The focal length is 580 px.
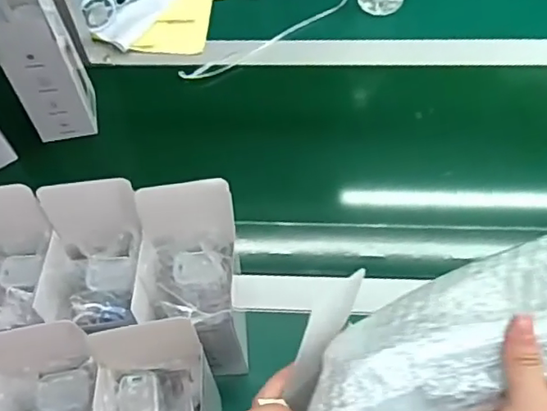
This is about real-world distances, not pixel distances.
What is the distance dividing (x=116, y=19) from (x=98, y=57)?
60mm

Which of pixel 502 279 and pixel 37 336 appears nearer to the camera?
pixel 502 279

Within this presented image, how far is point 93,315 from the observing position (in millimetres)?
468

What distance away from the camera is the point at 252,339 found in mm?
605

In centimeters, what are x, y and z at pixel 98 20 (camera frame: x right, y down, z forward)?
(-24.0, -25.1, 78.9)

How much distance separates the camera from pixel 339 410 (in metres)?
0.337

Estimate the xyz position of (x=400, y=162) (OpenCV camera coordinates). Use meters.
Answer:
(0.283, -0.093, 1.329)

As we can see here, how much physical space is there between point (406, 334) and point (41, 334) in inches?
10.01

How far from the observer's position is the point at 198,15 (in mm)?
821

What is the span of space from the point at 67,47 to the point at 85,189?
0.306 meters

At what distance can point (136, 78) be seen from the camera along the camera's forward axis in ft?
3.192

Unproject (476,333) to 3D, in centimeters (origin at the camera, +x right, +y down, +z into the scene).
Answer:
(11.8, 7.5, 34.3)

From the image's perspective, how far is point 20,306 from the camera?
44.5cm

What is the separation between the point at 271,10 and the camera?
84.0 cm

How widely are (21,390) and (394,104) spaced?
103.3cm

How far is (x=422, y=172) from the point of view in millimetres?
1334

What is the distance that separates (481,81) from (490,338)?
1.022 meters

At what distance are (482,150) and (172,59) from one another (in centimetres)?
78.1

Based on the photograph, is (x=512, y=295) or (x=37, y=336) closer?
(x=512, y=295)

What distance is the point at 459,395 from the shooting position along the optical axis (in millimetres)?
333
